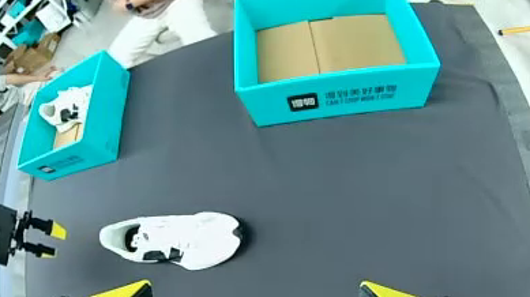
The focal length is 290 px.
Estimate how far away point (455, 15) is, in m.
0.544
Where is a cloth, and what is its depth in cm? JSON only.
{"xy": [345, 203], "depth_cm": 51.7}
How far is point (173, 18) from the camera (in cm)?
117.2
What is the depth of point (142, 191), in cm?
65.6
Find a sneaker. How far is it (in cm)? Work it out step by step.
Location: (172, 240)
Edges: (171, 215), (171, 262)
Span in pixels = 262 - 215 = 47 px
Physical span: about 9.1 cm
Depth = focal length * physical span / span in pixels = 290 * 9.1 / 47 = 56.1 cm
